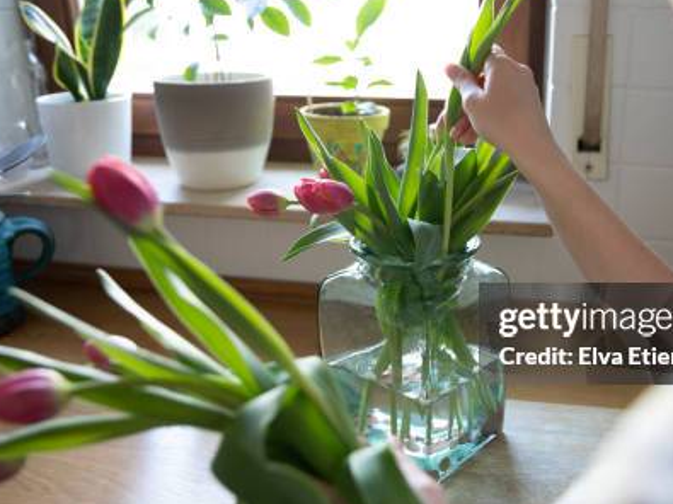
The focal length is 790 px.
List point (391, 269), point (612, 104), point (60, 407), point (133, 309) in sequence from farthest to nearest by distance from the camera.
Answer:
point (612, 104), point (391, 269), point (133, 309), point (60, 407)

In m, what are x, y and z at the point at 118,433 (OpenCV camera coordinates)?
(-0.08, 0.06, 0.28)

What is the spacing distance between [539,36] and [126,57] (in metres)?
0.64

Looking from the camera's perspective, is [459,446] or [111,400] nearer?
[111,400]

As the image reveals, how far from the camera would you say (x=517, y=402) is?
639 millimetres

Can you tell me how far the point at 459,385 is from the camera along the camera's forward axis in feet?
1.81

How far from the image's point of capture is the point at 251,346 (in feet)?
1.09

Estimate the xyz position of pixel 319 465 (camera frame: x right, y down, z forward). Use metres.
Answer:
(-0.01, 0.08, 0.30)

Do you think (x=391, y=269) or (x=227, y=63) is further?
(x=227, y=63)

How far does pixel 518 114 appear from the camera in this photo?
53 cm

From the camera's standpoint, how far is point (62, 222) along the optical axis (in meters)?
1.21

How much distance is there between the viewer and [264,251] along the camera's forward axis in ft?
3.65

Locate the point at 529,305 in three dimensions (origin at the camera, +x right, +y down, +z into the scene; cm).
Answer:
(21, 6, 85)

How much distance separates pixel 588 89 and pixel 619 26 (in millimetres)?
78

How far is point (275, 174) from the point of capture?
3.87 ft

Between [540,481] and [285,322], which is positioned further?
[285,322]

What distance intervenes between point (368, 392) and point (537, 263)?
0.52m

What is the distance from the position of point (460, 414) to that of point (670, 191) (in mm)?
511

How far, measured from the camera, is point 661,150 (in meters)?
0.91

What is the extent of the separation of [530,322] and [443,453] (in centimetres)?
27

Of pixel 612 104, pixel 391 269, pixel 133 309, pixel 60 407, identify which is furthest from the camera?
pixel 612 104

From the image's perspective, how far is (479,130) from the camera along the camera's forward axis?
1.71ft

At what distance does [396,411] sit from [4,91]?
0.95 metres
